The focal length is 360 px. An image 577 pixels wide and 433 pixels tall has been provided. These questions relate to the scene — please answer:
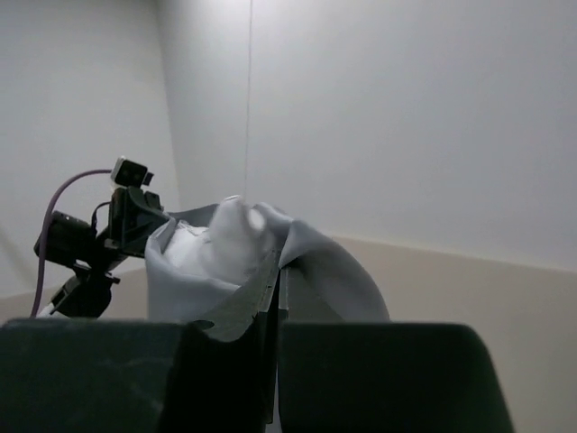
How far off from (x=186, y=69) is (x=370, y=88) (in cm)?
97.1

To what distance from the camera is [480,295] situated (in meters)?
0.685

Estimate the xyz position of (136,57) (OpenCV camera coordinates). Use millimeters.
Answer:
(-671, -656, 1470)

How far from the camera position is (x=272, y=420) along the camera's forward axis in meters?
0.076

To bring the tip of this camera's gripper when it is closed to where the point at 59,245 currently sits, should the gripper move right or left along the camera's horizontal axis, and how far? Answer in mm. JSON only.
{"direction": "left", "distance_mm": 336}

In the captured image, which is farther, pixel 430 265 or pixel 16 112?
pixel 16 112

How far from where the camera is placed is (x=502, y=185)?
2.064 feet

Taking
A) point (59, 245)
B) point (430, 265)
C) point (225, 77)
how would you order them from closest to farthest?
point (59, 245)
point (430, 265)
point (225, 77)

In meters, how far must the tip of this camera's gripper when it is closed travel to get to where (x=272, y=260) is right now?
0.017

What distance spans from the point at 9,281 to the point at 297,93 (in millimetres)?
1263

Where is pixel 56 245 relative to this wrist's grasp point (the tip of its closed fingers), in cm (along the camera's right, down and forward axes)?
(-33.9, 2.7, 35.4)

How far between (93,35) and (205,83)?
0.480 metres

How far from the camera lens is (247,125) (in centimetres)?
120.5

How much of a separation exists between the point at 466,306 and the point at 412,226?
0.194 metres

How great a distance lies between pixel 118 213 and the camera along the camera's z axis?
0.488 m

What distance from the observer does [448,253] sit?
0.729 meters

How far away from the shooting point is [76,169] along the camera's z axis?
1376mm

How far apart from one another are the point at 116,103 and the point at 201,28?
46.9cm

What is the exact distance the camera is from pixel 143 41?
1478mm

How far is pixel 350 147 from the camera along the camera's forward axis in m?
0.878

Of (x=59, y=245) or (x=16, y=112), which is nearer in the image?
(x=59, y=245)

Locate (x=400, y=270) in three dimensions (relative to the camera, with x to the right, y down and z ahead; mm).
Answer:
(243, 131, 825)

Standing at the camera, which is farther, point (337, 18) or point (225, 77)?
point (225, 77)

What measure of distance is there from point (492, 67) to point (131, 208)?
634 millimetres

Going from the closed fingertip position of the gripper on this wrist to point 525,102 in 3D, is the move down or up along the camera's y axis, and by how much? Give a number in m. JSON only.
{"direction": "up", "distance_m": 0.205}

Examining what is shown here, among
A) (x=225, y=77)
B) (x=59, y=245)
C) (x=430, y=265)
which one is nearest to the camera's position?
(x=59, y=245)

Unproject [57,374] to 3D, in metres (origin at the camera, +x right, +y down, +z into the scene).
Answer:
(-0.021, 0.014, 0.031)
